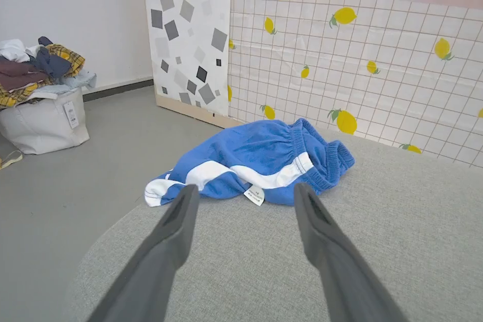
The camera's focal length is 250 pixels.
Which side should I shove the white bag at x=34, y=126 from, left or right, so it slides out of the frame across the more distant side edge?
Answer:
left
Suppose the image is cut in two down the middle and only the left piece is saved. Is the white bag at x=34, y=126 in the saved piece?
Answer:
yes
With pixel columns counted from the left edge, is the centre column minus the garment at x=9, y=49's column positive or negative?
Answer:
positive
